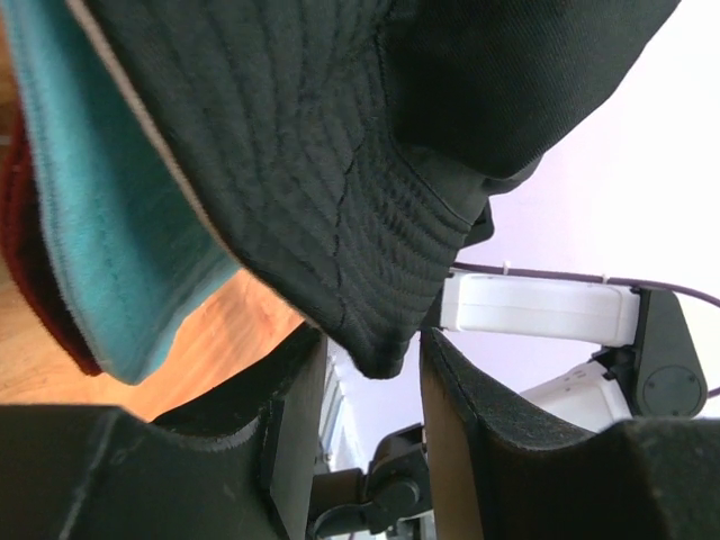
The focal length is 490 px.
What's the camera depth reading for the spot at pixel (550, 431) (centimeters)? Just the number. 7.0
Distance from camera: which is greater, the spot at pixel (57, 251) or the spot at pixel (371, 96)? spot at pixel (371, 96)
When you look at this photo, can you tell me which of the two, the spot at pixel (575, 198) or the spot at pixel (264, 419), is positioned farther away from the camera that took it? spot at pixel (575, 198)
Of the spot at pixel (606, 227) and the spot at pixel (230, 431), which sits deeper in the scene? spot at pixel (606, 227)
